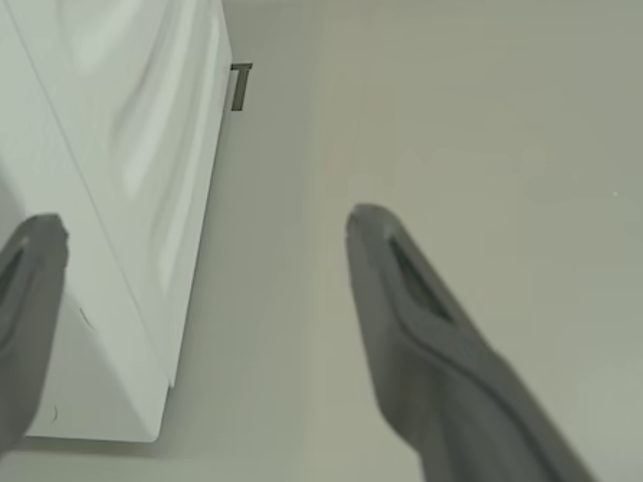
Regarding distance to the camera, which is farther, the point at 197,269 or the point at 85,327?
the point at 197,269

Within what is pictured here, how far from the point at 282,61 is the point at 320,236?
0.707 feet

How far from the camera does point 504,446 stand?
0.07m

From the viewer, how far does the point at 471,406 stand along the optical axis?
3.07 inches

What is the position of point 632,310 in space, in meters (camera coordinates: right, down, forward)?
(0.202, 0.043, 0.516)

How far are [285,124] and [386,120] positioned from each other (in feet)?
0.29

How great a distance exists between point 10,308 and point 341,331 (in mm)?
432

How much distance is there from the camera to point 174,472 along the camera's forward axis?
0.46m

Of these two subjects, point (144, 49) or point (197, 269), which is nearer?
point (144, 49)

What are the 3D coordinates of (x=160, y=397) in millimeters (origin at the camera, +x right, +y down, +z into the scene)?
(-100, 97, 448)

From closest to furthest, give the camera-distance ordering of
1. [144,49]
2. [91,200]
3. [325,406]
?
[91,200]
[144,49]
[325,406]

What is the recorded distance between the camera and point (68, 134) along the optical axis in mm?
312

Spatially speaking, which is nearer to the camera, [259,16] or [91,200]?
[91,200]

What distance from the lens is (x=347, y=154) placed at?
0.61 metres

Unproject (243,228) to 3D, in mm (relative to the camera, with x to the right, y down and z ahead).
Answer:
(-62, -10, 570)

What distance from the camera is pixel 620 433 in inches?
18.40

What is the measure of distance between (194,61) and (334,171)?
14.9cm

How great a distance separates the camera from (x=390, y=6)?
72.0 centimetres

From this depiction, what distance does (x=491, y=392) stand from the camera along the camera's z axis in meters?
0.08

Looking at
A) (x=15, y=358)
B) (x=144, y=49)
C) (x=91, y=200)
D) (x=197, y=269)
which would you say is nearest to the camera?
(x=15, y=358)

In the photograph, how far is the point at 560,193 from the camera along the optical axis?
575 millimetres

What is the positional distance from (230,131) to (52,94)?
341 mm

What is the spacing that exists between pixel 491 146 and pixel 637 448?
247 mm
